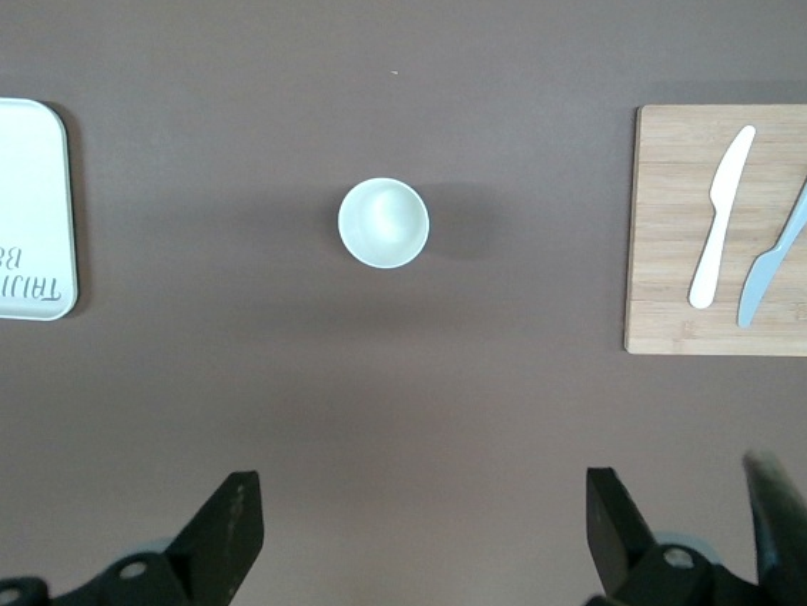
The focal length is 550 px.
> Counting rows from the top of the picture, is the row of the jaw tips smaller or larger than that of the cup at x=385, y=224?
Larger.
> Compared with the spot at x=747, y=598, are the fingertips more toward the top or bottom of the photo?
Top.
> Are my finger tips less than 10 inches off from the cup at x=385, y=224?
Nope.
